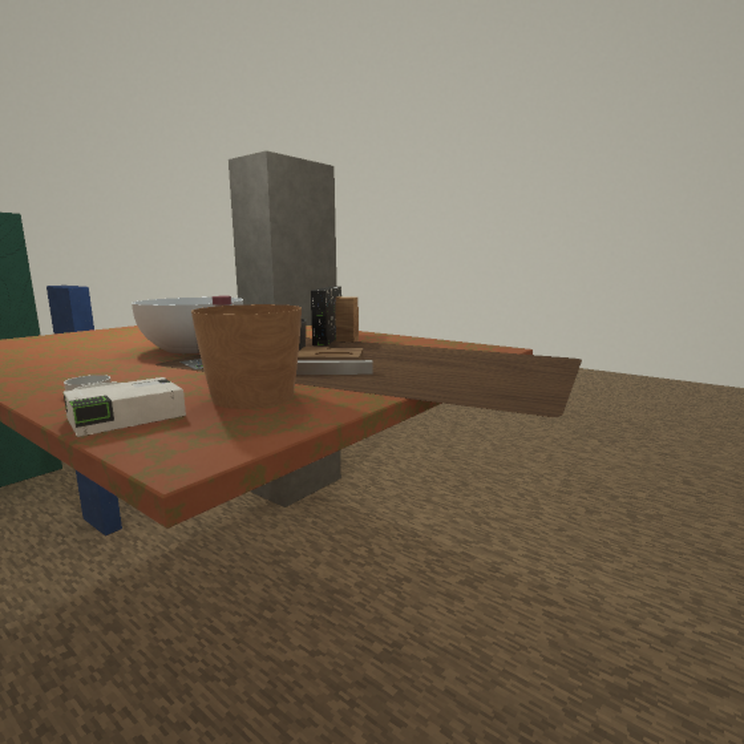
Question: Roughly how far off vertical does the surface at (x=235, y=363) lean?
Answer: 8°

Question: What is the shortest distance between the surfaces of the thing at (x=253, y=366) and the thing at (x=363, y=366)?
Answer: 71 millimetres

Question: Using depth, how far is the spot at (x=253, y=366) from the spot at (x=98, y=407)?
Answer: 168 millimetres

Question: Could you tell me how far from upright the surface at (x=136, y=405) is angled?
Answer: 0°

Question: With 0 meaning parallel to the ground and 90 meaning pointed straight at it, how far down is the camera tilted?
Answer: 13°

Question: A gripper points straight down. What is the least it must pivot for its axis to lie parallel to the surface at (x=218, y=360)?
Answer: 8°

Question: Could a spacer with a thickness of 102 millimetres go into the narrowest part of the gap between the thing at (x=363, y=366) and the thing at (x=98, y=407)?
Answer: Yes

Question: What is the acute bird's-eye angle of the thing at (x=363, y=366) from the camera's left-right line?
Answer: 1°

